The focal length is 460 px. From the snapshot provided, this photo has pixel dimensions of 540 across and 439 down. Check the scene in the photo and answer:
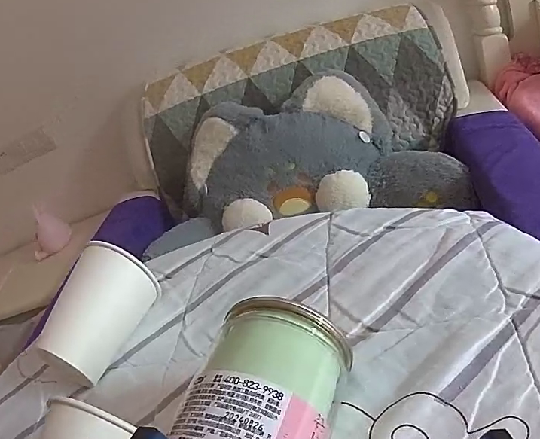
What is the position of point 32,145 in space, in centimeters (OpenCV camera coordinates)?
(-72.2, -25.4, 128.4)

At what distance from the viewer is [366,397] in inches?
8.54

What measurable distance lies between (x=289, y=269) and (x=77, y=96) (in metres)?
1.093

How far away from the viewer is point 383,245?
320mm

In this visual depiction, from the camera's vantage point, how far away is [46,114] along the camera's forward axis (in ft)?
4.033

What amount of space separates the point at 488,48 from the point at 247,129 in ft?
1.948

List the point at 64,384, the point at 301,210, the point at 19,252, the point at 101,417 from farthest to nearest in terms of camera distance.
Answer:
1. the point at 19,252
2. the point at 301,210
3. the point at 64,384
4. the point at 101,417

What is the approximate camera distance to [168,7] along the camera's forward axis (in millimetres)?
1058

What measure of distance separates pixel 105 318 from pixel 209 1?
954 millimetres

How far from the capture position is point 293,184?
0.837m

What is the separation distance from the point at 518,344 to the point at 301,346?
11.6 centimetres

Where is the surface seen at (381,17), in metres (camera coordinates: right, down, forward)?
(0.228, -0.454, 0.937)

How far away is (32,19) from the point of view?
109.0 centimetres

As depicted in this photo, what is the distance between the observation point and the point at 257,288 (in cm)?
33.2

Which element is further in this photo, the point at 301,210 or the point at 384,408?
the point at 301,210

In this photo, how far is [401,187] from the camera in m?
0.761

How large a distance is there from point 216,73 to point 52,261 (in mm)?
697

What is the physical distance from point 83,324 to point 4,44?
47.90 inches

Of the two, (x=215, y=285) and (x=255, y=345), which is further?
(x=215, y=285)

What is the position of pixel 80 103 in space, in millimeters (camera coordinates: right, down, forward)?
(-530, -342, 1205)

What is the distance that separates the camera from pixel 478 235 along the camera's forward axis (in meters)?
0.299

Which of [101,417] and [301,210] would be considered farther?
[301,210]

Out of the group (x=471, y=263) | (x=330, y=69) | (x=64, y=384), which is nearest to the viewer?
(x=471, y=263)
